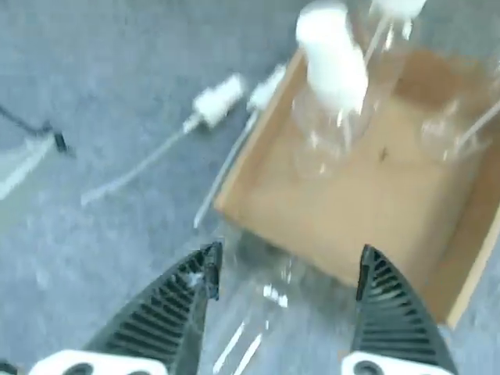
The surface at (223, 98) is 2 cm above the table.
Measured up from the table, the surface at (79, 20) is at 0 cm.
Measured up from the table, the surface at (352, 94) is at 12 cm.
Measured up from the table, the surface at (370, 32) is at 9 cm.
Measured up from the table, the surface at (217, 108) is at 2 cm.
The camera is 25 cm above the table.
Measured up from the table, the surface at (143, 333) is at 17 cm.
